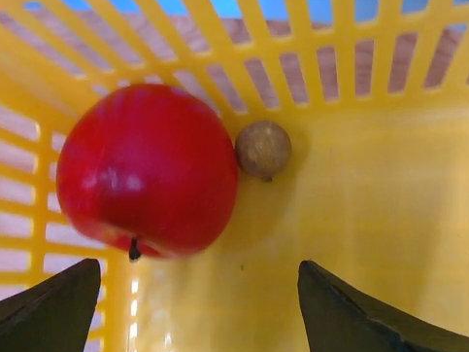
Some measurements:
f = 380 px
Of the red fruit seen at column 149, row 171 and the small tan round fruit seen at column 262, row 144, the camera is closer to the red fruit.
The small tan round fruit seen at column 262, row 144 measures 2.7 cm across.
